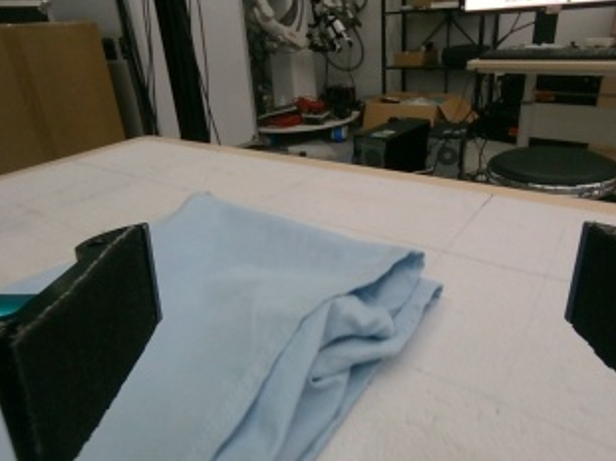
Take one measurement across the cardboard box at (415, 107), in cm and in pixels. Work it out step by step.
Actual span ≈ 66.8 cm
Edges: (365, 111), (468, 104)
Span in the image = √((468 − 365)² + (111 − 104)²) = 103 px
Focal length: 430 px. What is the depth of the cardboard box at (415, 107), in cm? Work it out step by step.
Distance from the camera = focal length × actual span / span in the image = 430 × 66.8 / 103 = 278.9 cm
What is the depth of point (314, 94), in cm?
332.0
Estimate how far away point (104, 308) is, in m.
0.07
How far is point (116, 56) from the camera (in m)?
2.10
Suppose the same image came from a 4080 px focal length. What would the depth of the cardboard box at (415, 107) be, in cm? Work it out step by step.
Distance from the camera = focal length × actual span / span in the image = 4080 × 66.8 / 103 = 2646.1 cm
